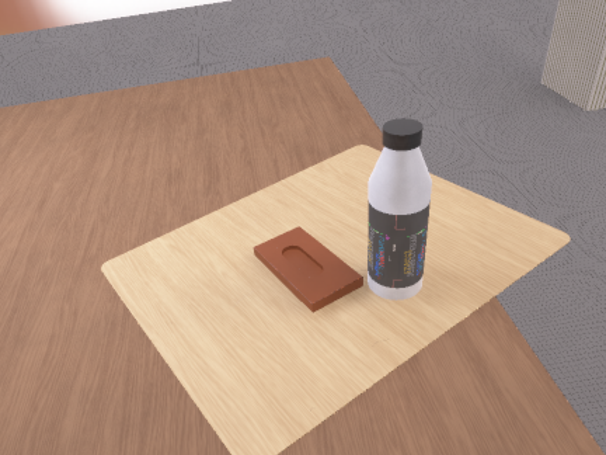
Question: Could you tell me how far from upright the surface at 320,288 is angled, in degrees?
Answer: 89

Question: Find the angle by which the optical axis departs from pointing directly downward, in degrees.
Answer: 54

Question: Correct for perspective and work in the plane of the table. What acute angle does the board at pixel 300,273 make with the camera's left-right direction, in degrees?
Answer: 56

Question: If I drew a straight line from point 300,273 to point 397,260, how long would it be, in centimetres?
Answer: 10

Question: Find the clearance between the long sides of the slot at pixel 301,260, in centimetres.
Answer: 2

